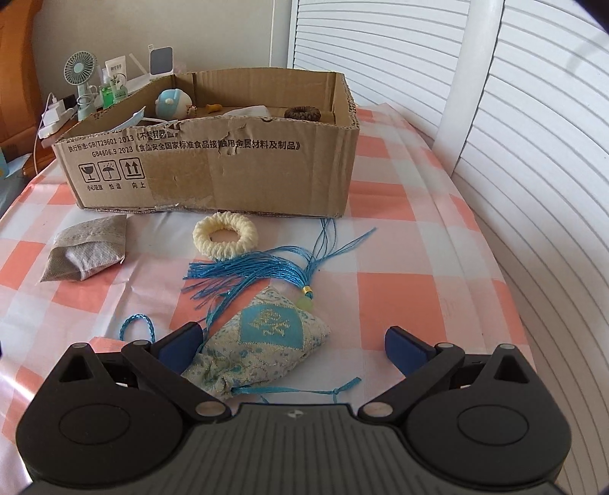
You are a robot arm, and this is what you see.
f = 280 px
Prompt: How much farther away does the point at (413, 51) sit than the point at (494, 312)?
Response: 0.188 metres

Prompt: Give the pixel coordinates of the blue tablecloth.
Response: not in the image

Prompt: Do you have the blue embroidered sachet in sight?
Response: yes

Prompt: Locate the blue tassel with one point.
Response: (247, 274)

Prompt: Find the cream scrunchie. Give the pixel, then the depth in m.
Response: (225, 236), 0.199 metres

